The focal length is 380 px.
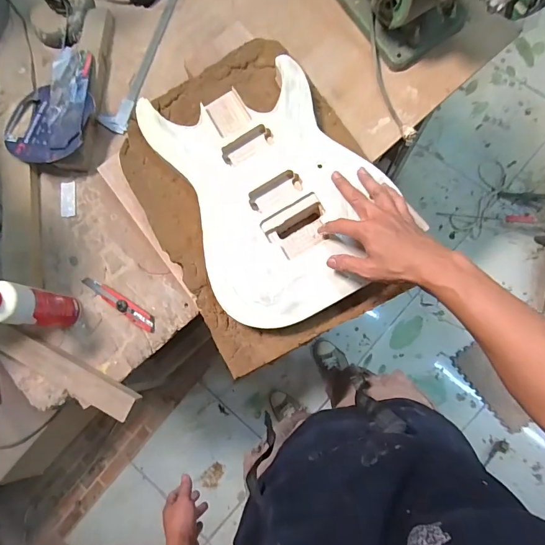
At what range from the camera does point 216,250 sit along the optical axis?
0.580m

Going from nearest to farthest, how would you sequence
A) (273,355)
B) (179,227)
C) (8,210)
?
(273,355), (179,227), (8,210)

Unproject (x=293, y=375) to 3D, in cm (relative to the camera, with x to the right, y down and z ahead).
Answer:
(7.2, 36.8, 133.4)

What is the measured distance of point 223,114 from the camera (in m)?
0.623

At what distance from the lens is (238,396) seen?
1.339 metres

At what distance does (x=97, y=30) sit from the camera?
0.812 m

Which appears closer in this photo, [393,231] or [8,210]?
[393,231]

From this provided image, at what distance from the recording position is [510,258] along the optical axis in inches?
52.89

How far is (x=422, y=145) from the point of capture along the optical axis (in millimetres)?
1452

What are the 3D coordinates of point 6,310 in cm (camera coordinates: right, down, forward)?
(-40.5, 5.8, 54.8)

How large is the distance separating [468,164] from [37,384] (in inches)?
58.20

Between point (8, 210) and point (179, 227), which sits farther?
point (8, 210)

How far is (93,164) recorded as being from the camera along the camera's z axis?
782mm

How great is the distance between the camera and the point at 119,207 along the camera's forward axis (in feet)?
2.490

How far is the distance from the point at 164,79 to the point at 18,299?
52.7 centimetres

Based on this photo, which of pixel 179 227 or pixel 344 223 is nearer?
pixel 344 223

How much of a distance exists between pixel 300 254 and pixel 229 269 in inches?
4.25

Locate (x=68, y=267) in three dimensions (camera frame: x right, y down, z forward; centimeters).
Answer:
(-41.7, -0.8, 74.9)

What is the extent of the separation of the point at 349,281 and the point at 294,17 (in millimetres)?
578

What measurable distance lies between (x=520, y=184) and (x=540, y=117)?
0.242 m

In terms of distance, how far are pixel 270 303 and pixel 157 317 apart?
10.73 inches

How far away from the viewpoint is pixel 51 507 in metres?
1.280

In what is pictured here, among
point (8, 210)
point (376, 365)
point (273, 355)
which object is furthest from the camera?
point (376, 365)
